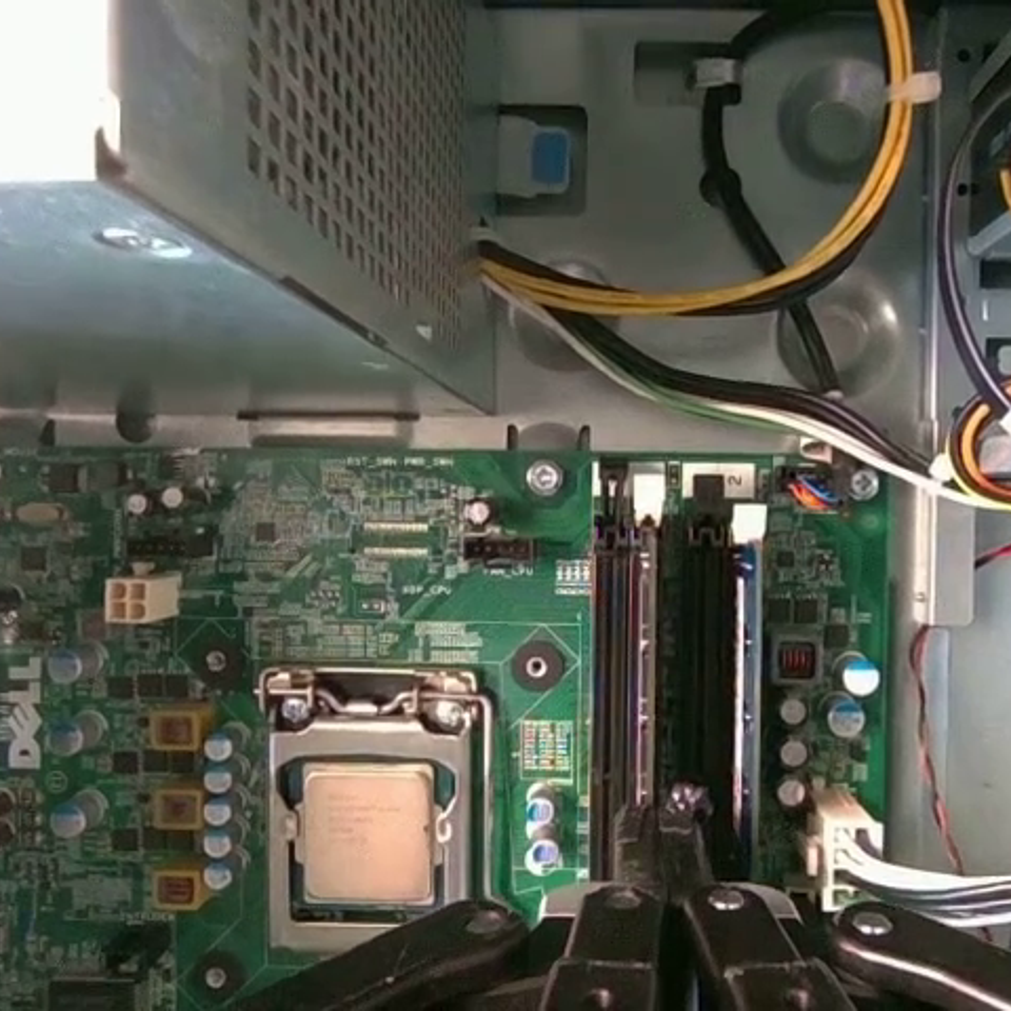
how wide the processor socket at (367,816) is? Report lengths in centimeters.

Roughly 3.1 centimeters

In this picture, how far from the camera is the processor socket at (367,816)? Report lengths in centimeters.

Roughly 18.8 centimeters

How far is the motherboard at (274,704) from me, looking through this camera? Report lengths in centimeters.

Roughly 19.1 centimeters

